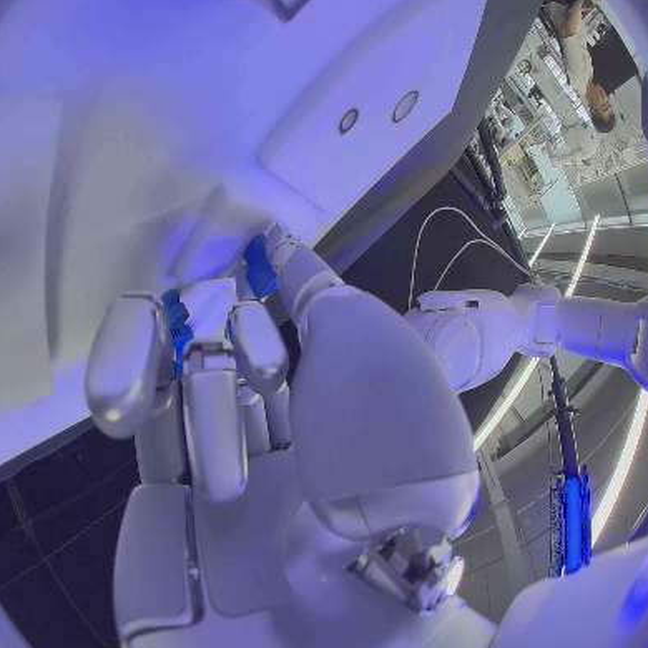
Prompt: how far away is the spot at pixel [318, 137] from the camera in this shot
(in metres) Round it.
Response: about 0.09 m

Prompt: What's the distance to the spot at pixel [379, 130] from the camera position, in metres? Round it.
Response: about 0.12 m

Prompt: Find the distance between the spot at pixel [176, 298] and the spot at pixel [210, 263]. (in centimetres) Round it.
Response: about 3 cm

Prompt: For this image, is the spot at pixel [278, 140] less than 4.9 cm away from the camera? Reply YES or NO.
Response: NO

